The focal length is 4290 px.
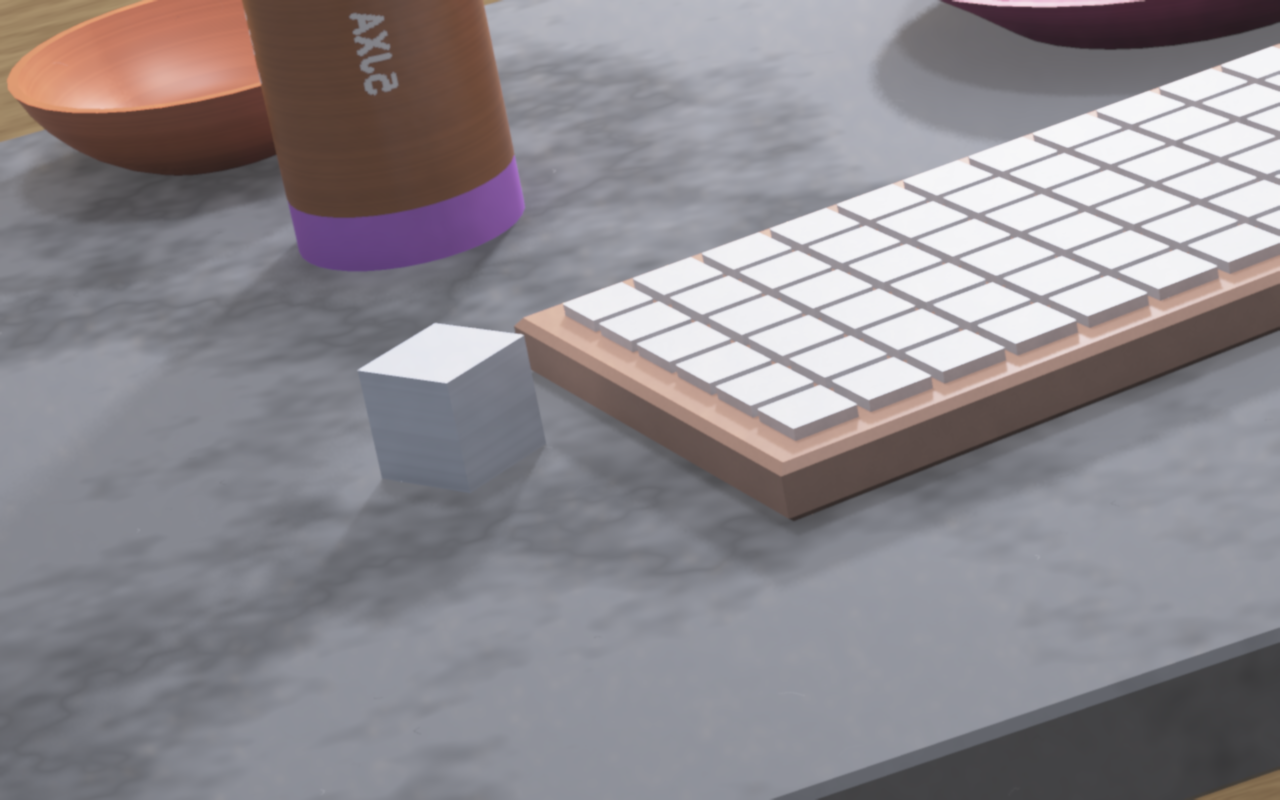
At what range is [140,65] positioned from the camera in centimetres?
126.0

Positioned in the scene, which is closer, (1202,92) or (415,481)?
(415,481)

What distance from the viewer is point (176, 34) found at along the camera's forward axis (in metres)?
1.266

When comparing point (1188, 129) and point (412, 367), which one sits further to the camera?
point (1188, 129)

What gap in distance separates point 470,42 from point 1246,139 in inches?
8.01

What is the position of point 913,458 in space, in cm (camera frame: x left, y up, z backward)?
(-5.9, -1.3, -92.4)

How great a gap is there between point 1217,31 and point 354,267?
241 millimetres

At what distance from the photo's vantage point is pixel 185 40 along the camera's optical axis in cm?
126.6

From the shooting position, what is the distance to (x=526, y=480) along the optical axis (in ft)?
3.160

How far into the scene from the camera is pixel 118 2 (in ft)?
5.266

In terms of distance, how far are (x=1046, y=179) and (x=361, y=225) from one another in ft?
0.605

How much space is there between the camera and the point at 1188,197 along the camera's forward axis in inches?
39.60

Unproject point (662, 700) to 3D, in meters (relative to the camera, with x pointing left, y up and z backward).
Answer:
(-0.004, -0.060, -0.849)

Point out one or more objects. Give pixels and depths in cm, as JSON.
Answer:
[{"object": "block", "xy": [452, 407], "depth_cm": 95.4}]

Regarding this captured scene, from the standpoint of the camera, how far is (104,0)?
1603 mm

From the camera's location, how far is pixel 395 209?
1.100m

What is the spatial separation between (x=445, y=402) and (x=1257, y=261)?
0.608 feet

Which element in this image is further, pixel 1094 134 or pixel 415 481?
pixel 1094 134
